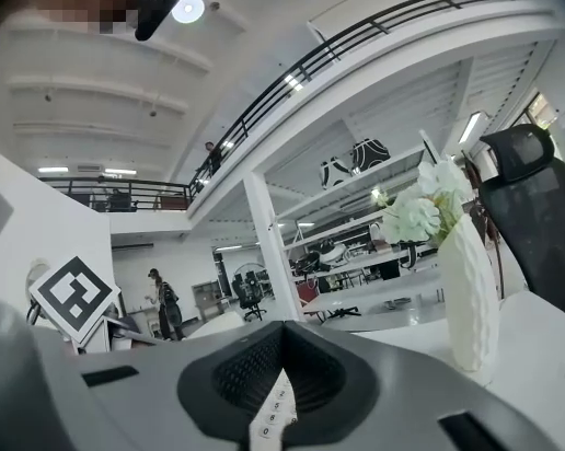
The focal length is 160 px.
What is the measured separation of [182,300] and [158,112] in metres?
5.830

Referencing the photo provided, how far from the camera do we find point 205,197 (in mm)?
3195

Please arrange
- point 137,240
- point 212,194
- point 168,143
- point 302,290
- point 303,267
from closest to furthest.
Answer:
point 303,267 < point 302,290 < point 212,194 < point 137,240 < point 168,143

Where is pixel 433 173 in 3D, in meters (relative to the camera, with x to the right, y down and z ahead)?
(0.160, -0.059, 0.136)

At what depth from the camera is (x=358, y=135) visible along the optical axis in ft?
7.274

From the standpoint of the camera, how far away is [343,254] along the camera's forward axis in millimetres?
1745

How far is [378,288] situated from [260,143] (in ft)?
8.071

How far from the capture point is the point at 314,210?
2379 millimetres

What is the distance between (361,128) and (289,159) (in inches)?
50.37

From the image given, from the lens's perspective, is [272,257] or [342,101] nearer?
[342,101]

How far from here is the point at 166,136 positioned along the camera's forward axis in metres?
4.928

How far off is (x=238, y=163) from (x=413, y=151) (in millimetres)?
2309

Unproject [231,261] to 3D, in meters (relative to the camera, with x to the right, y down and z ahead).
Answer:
(-2.141, 1.473, 6.610)

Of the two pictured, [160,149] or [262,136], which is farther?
[160,149]

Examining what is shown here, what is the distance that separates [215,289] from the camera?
15.808 feet

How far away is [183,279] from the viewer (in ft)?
13.938

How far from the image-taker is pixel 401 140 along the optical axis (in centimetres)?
266.9

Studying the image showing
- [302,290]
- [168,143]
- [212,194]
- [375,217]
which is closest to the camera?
[375,217]

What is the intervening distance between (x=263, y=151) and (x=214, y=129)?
481.9 cm

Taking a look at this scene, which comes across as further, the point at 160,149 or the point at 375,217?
the point at 160,149

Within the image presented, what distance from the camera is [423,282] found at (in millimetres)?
1282

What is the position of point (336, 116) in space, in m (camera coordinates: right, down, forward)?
(0.607, -1.254, 1.659)

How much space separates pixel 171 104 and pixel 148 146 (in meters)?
2.007
